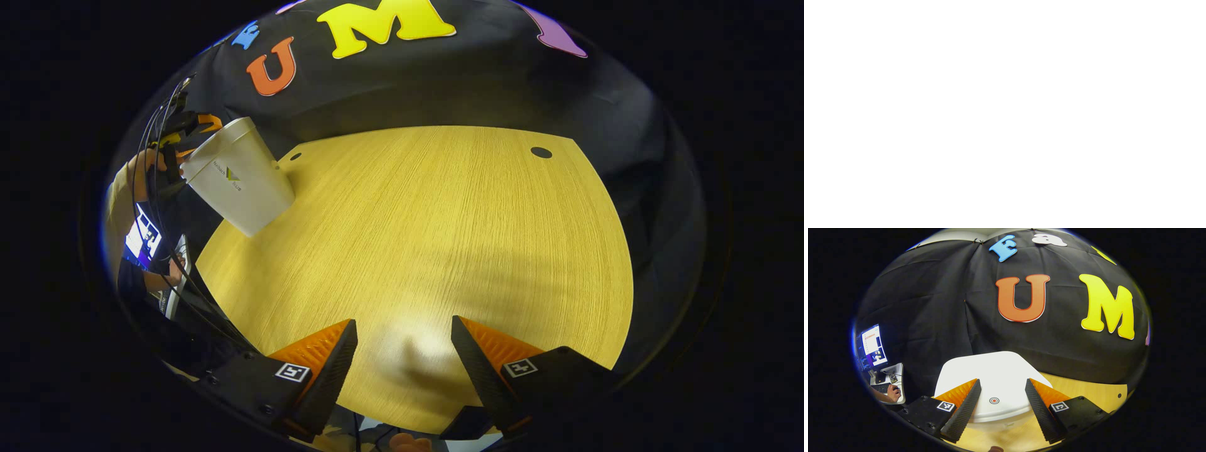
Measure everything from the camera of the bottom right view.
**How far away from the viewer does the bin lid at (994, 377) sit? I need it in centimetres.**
17.1

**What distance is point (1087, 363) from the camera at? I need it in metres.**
0.348

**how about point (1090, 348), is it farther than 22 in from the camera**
No.

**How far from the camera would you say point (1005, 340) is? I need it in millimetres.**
575

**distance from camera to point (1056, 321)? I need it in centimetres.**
39.2

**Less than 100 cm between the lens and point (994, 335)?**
Yes.

